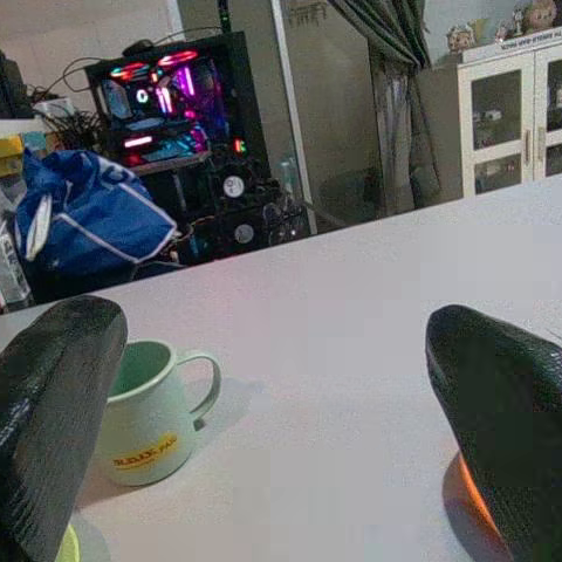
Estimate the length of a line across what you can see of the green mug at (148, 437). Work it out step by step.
Actual size ≈ 9.6 cm
Edge pixels: (132, 486), (177, 355)
Apparent size = √((177 - 132)² + (486 - 355)²) = 139 px
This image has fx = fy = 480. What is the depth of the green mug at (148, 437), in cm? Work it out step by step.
Depth = focal length · actual size / apparent size = 480 · 9.6 / 139 = 33.2 cm
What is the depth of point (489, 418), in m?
0.08
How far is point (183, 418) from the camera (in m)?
0.34
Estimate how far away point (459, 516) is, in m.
0.26
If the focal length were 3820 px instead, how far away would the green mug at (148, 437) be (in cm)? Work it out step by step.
Depth = focal length · actual size / apparent size = 3820 · 9.6 / 139 = 263.8 cm
